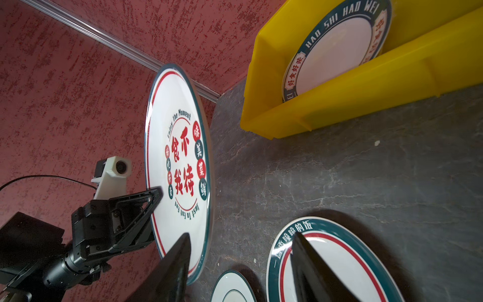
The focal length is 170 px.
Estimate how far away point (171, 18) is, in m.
0.506
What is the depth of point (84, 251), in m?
0.203
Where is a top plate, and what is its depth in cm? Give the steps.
Location: (344, 41)
Edges: (289, 64), (391, 13)
Size in the image = √((391 − 289)² + (64 − 13)²) = 114 px
Actual size ≈ 17.7 cm
Distance = focal length × actual size ÷ size in the image = 170 × 17.7 ÷ 114 = 26.4 cm
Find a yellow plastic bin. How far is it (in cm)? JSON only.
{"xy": [430, 61], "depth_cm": 14.4}
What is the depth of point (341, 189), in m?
0.244
